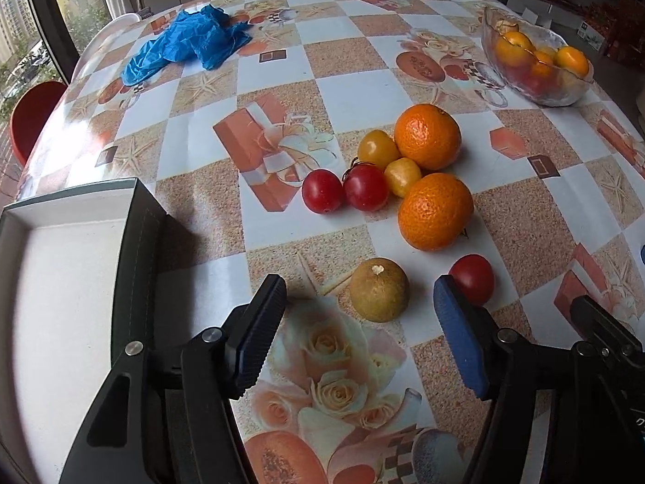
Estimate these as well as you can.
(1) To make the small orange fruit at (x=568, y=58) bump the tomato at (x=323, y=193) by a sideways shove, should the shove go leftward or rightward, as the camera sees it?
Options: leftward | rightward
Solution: leftward
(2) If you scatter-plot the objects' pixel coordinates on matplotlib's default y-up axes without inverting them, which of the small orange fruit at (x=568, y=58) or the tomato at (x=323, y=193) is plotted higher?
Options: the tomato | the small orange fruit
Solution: the tomato
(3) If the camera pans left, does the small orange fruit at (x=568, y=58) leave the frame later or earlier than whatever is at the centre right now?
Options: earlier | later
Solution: earlier
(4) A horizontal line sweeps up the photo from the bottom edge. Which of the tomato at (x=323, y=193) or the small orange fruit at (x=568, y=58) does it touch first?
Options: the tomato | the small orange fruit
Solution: the tomato
